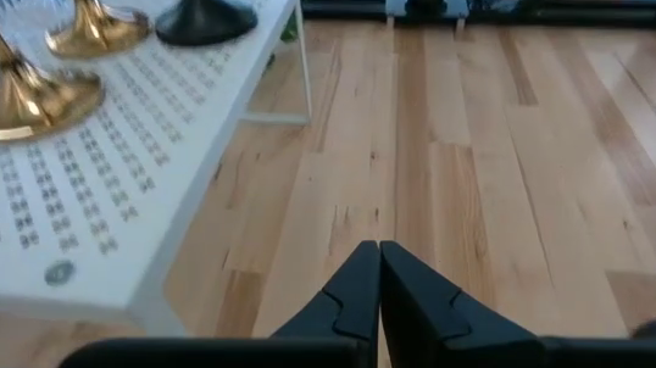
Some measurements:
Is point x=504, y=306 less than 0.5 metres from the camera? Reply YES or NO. YES
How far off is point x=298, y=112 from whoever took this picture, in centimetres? 47.7 centimetres
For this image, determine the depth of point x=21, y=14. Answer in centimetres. 31.8 centimetres
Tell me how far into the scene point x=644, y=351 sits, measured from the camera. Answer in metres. 0.033 metres
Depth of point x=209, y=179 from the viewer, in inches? 7.4 inches
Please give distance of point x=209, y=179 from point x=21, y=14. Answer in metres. 0.260 metres
